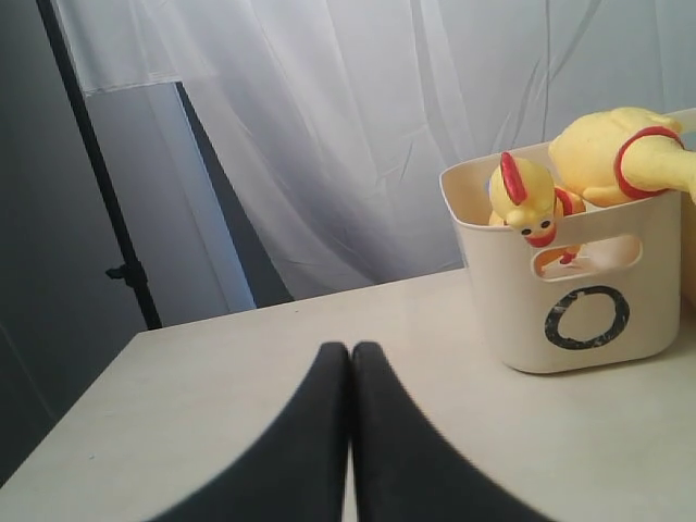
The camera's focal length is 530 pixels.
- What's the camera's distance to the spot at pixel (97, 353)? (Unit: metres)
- 1.148 metres.
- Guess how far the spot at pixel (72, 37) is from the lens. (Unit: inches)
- 31.8 inches from the camera.
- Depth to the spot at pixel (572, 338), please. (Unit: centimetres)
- Around 43.7 centimetres.
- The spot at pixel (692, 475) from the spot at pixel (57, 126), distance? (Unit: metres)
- Just about 1.042 metres.
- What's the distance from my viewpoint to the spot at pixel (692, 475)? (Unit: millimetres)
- I'd say 336 millimetres.
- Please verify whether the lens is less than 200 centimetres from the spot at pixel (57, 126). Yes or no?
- Yes
